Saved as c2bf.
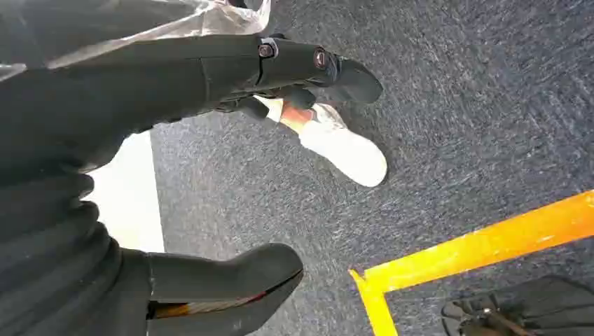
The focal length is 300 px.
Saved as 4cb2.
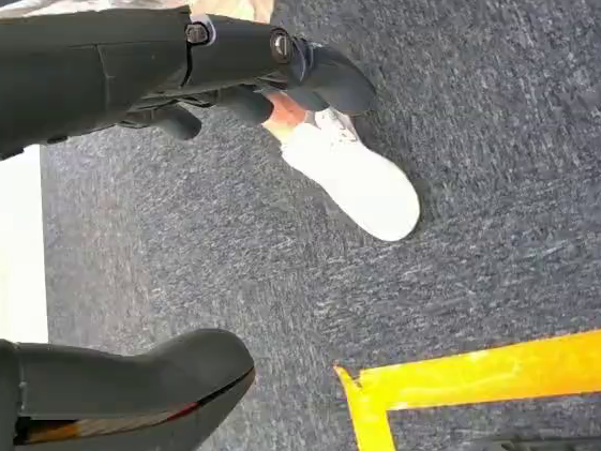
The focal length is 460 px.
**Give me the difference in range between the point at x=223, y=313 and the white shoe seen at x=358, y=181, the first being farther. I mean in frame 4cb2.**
0.255 meters

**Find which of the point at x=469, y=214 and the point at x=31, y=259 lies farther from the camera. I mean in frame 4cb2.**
the point at x=31, y=259

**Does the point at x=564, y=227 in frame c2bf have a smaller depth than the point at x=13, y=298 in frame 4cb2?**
yes

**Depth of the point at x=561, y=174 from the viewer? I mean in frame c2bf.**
0.475 meters

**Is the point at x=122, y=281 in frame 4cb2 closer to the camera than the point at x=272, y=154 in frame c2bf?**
no

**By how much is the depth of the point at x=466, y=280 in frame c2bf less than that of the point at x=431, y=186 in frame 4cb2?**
0.090 meters

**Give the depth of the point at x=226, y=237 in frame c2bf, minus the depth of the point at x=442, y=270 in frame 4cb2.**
0.492 meters

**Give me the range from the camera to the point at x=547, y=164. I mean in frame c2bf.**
0.487 meters

